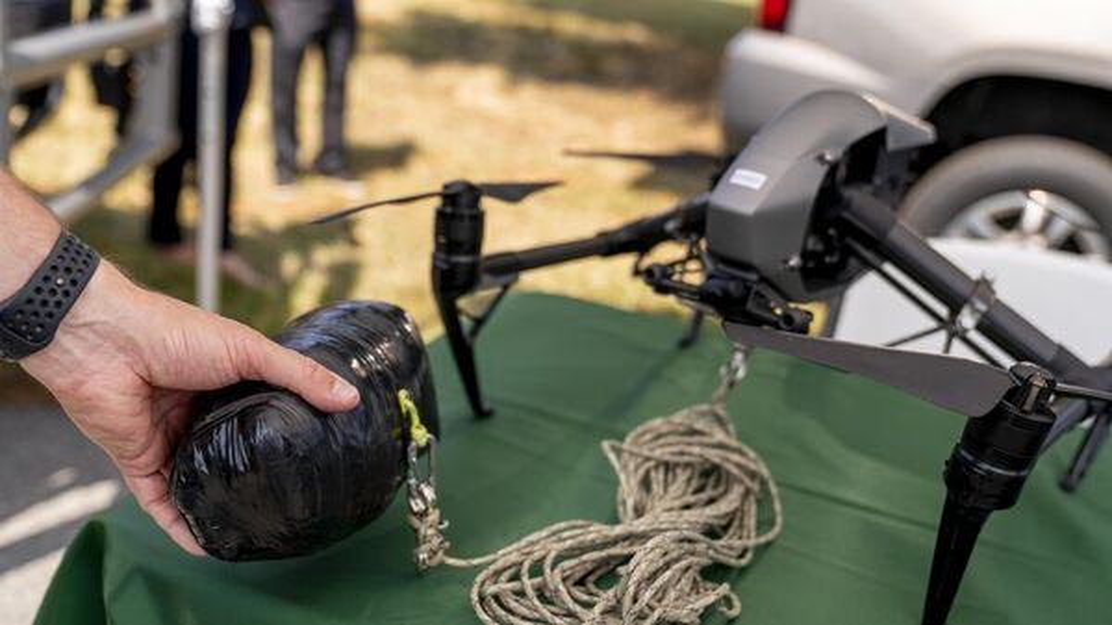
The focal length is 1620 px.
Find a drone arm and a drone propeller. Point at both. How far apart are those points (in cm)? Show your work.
Drone arm: pixel (955, 286), depth: about 110.6 cm
Drone propeller: pixel (892, 368), depth: about 91.5 cm
Difference in the image plane: about 9.6 cm
Depth difference = 110.6 - 91.5 = 19.1 cm
Straight-line distance = sqrt(difference in the image plane^2 + depth difference^2) = sqrt(9.6^2 + 19.1^2) = 21.4 cm
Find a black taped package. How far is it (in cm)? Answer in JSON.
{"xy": [304, 447], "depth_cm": 89.1}
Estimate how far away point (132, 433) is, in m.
0.93
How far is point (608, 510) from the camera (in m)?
1.09
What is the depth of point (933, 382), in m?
0.91
